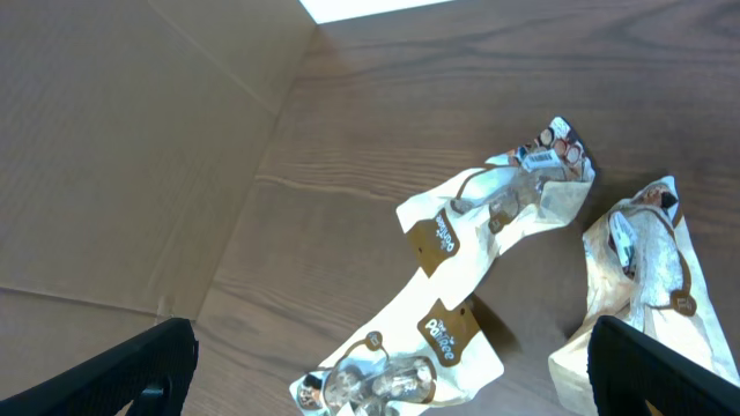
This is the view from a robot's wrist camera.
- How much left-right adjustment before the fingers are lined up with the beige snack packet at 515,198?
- 153mm to the right.
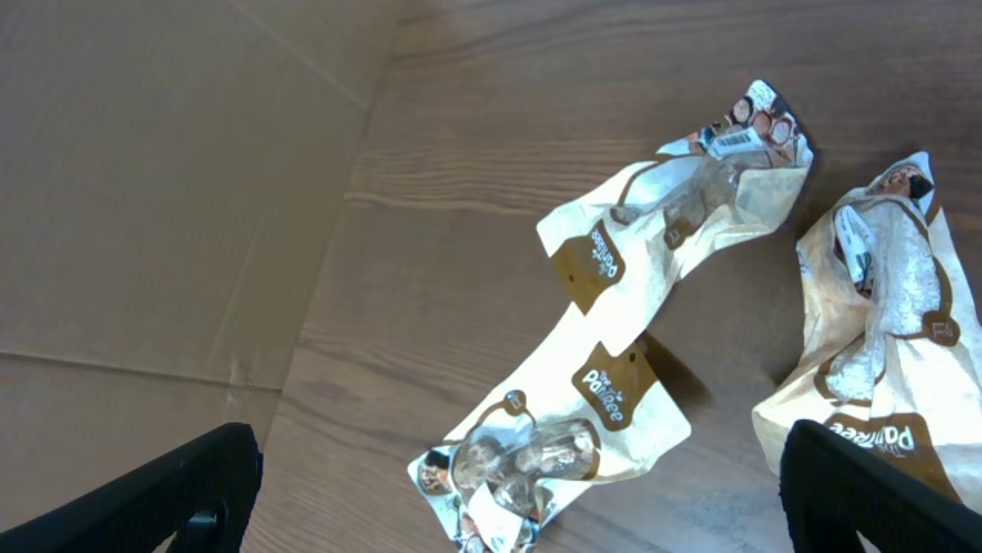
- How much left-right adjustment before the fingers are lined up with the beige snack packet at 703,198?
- 162mm to the right.
